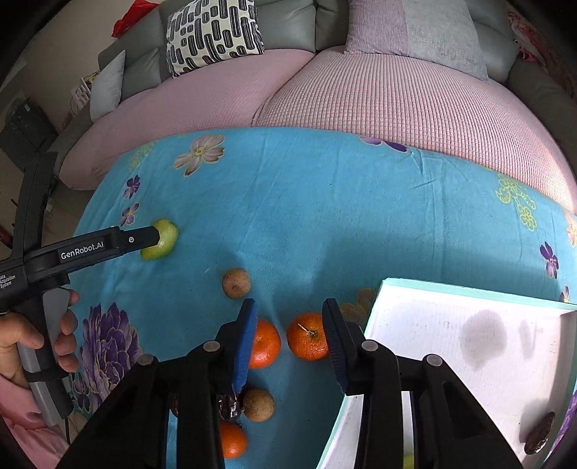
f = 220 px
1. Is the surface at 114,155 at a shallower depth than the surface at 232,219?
no
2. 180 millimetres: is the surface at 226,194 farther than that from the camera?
yes
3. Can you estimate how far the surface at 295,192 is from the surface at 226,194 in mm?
80
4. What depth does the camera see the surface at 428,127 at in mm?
235
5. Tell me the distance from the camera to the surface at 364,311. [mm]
162
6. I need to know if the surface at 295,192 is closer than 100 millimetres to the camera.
no
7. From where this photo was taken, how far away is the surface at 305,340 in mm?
140
